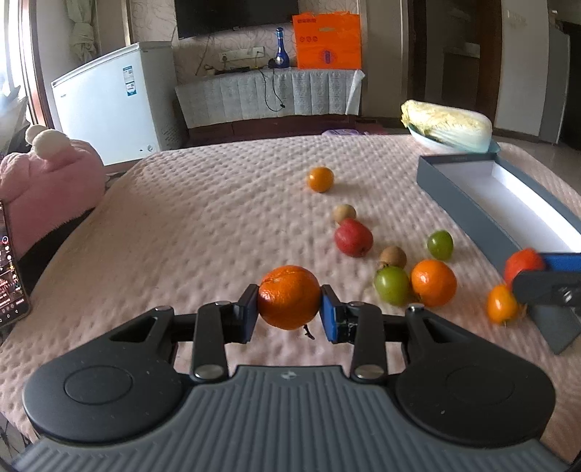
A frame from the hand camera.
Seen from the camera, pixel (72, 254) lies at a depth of 272 millimetres.
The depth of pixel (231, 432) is 39 millimetres.
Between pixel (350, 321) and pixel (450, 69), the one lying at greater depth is pixel (450, 69).
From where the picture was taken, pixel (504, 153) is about 454 millimetres away.
